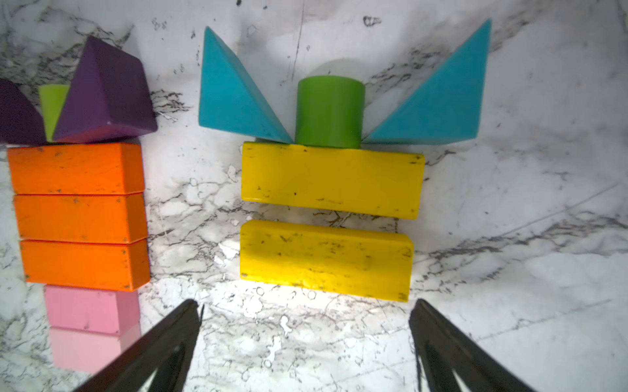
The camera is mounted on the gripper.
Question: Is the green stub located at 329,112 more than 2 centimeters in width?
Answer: yes

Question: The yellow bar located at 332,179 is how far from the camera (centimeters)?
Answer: 10.9 centimeters

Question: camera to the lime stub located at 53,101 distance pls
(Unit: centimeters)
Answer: 12.7 centimeters

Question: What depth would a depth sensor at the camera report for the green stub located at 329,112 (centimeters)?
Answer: 10.4 centimeters

